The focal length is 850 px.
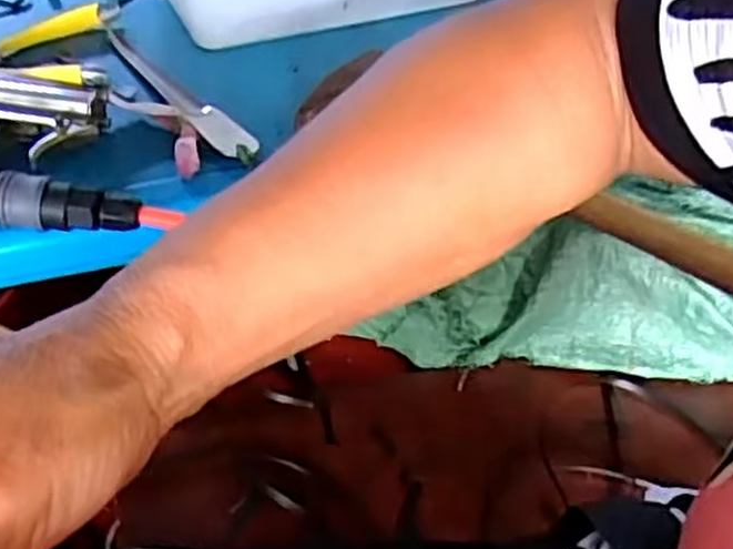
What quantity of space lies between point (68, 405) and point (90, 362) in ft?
0.043

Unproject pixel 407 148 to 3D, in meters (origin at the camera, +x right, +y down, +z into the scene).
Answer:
(0.012, -0.039, 0.256)

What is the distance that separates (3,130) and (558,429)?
0.723m

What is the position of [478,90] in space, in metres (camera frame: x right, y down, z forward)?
(0.034, -0.057, 0.263)

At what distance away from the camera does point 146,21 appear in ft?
2.021

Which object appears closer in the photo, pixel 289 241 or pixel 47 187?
pixel 289 241

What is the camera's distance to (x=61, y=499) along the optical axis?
182 millimetres

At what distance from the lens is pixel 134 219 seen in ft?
1.387

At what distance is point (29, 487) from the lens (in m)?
0.176

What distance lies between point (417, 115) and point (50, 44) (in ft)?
1.343

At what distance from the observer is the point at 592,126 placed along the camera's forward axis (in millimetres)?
272

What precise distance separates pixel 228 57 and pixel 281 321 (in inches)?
15.41

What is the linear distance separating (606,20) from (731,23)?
47 mm

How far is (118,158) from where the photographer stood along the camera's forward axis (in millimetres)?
503

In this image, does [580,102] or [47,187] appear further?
[47,187]

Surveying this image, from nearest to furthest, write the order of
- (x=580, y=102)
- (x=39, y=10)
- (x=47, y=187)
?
(x=580, y=102) → (x=47, y=187) → (x=39, y=10)

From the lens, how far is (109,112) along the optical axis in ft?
1.668

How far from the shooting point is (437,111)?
0.261 metres

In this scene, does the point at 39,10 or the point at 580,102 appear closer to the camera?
the point at 580,102

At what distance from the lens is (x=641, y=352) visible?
1.039 m

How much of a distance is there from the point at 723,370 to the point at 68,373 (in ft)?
3.221

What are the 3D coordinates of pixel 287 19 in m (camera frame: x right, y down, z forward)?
(-0.058, -0.184, 0.597)

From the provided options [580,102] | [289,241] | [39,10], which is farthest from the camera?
[39,10]
